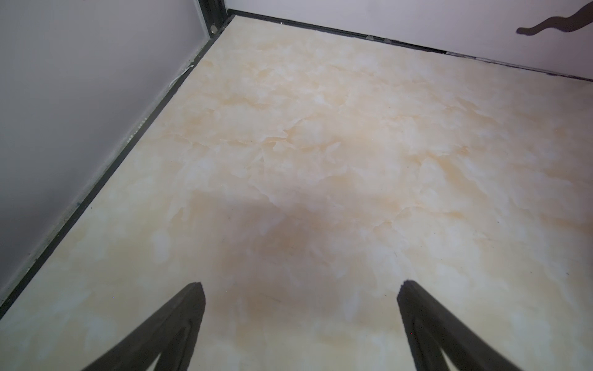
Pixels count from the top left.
Could you tell me how far apart point (x=218, y=237) and point (x=140, y=248) really are? Tell me briefly. About 60 mm, straight-line.
Could you tell me how far apart point (x=545, y=301) and point (x=160, y=231) really are? Tell me briefly. About 298 mm, straight-line.
Could you tell me how far apart point (x=431, y=19) and point (x=254, y=269) really are? Tell me briefly. About 392 mm, straight-line.
Tell me the distance from the viewpoint to point (x=162, y=210). Tell me briefly. 176 mm from the camera.
Which one is deeper in the image, point (x=545, y=301) or point (x=431, y=19)? Answer in a sentence. It's point (x=431, y=19).
What's the range from the camera to point (x=160, y=231)? Answer in a sentence. It's 168 mm away.
From where this photo was taken, how far away is point (x=254, y=269)? Answer in a sentence. Point (x=254, y=269) sits about 158 mm away.
